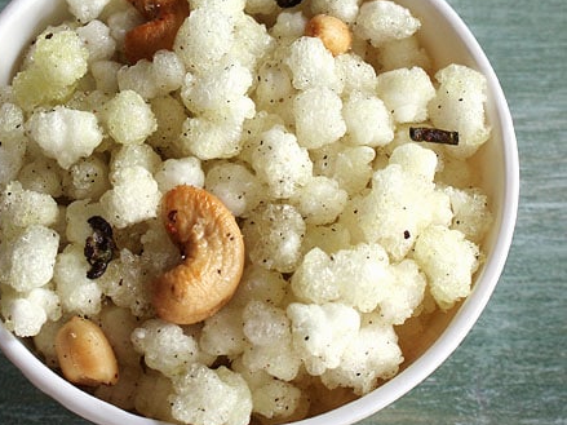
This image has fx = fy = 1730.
<question>Depth to the cashew nut seen at (199, 256), please. Answer in m. Number only.</question>
<answer>0.303</answer>
<question>What's the span of the cashew nut seen at (199, 256) along its longest direction? Answer in m. Number only.</question>
<answer>0.024</answer>
